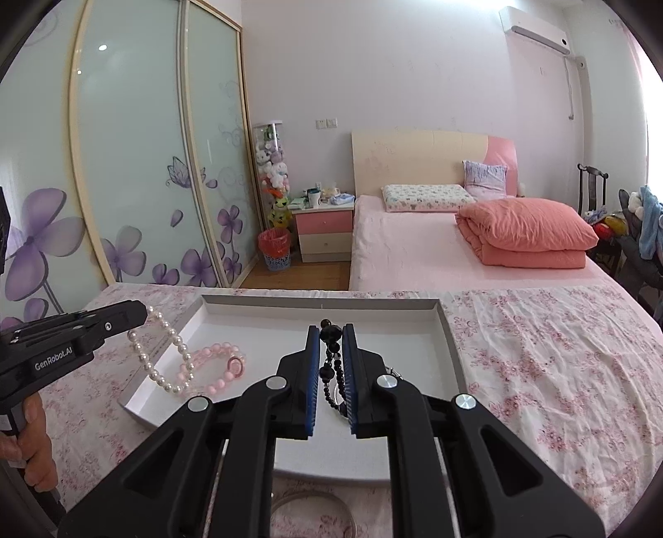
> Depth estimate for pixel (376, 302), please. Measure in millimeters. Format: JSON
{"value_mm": 307}
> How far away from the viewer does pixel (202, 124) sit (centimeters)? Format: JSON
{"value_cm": 133.4}
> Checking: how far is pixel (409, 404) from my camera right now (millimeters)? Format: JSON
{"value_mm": 62}
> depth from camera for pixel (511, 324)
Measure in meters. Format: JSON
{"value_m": 0.270}
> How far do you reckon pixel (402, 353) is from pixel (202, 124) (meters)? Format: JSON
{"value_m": 1.758}
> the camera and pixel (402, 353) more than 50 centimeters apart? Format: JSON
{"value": false}
